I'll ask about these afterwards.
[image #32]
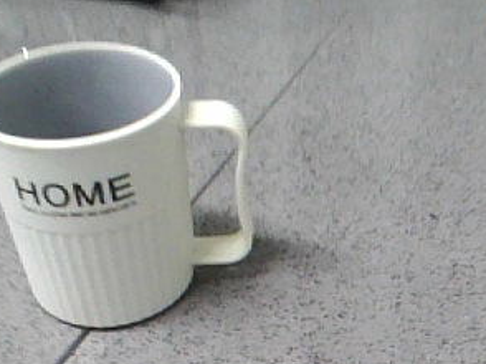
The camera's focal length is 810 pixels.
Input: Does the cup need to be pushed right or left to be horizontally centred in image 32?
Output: right
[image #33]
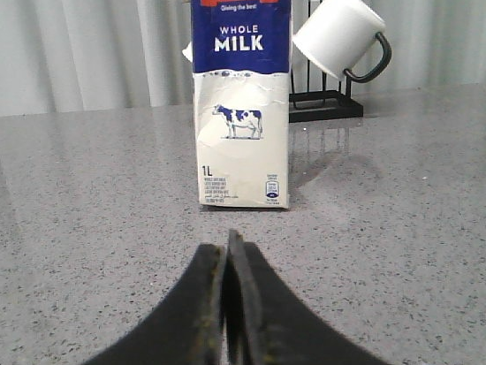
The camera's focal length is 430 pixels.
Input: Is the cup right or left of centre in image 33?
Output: right
